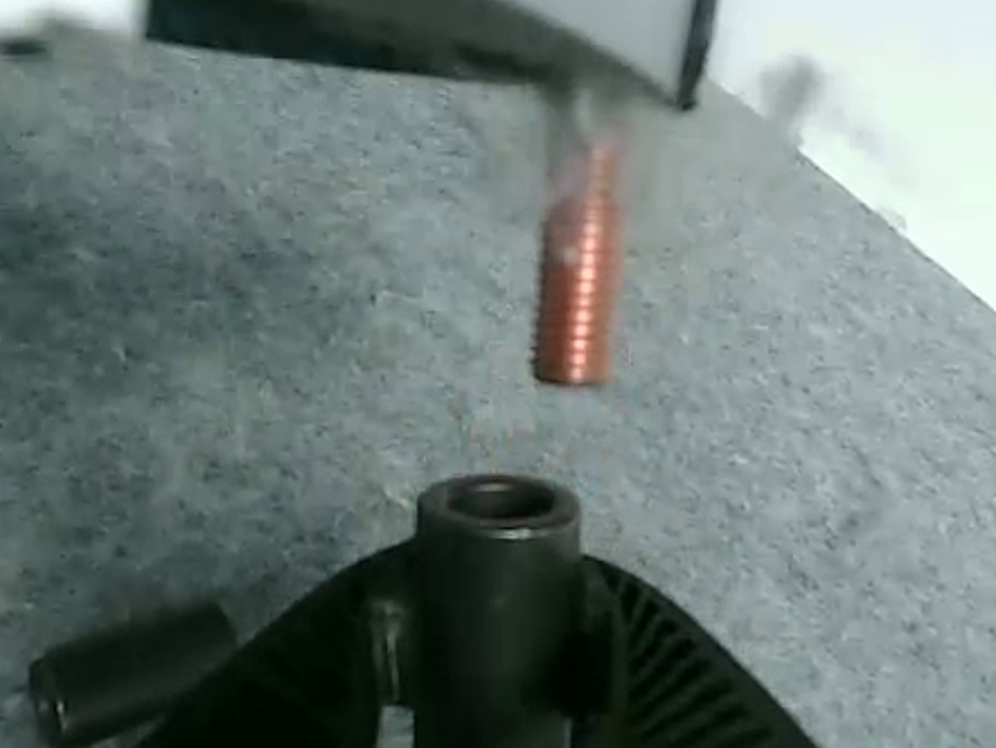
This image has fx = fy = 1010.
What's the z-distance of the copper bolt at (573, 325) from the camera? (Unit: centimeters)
Around 10.8 cm.
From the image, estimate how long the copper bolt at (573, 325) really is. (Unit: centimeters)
My estimate is 2.5 cm.
